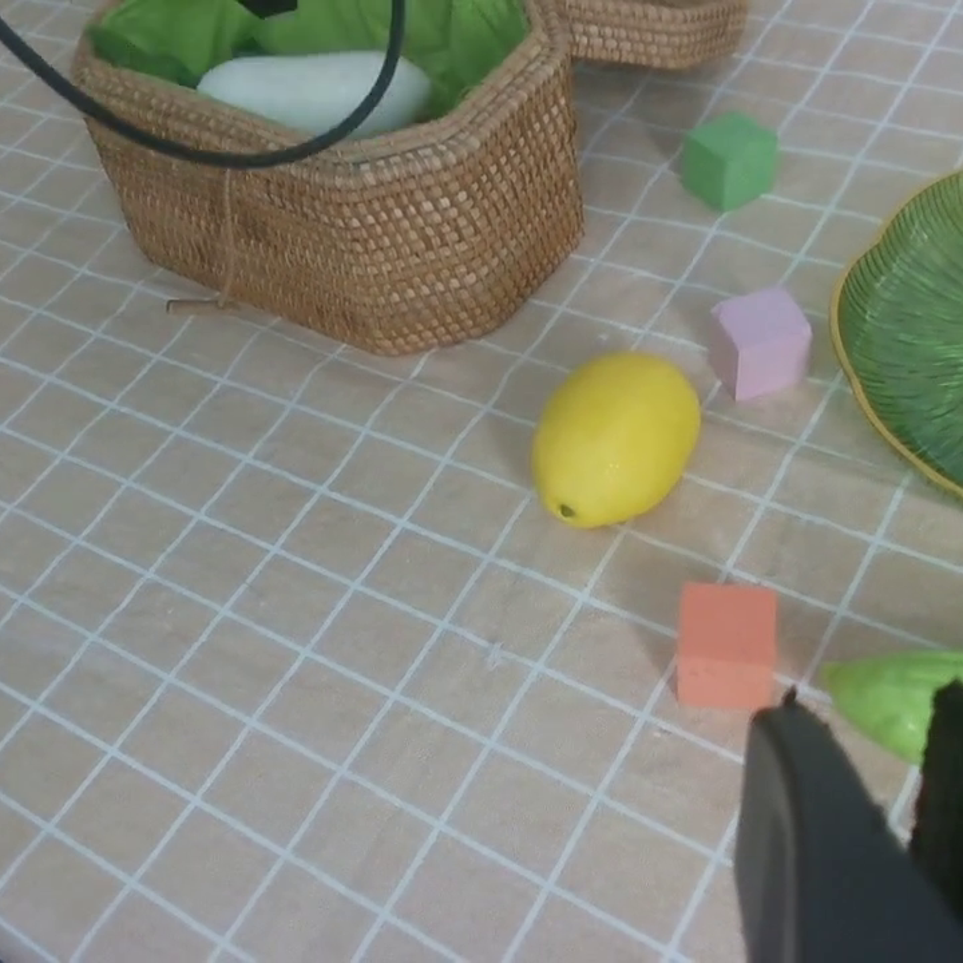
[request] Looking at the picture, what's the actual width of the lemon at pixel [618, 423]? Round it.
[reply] It measures about 6cm.
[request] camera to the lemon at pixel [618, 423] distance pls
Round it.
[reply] It's about 51cm away.
